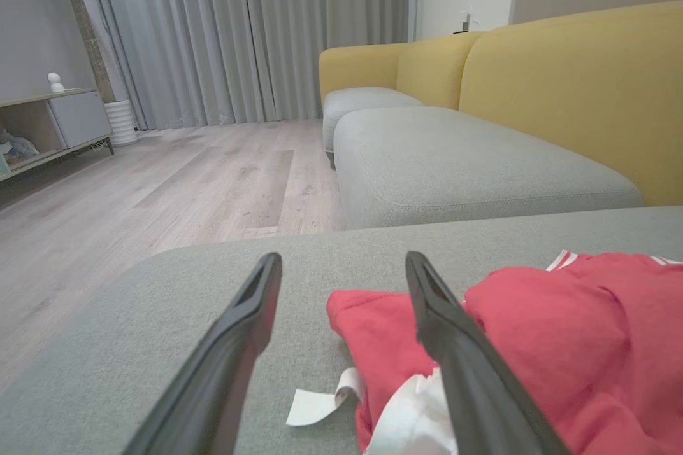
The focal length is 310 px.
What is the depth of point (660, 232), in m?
0.35
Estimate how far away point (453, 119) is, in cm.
115.3
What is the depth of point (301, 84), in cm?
334.1
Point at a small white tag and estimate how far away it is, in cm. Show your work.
Pixel: (311, 407)
Opposite edges: (288, 412), (363, 383)
Size in the image = sqrt((363 - 288)**2 + (412 - 383)**2) = 80 px
True size ~ 5.2 cm
Distance = focal length * true size / size in the image = 310 * 5.2 / 80 = 20.1 cm
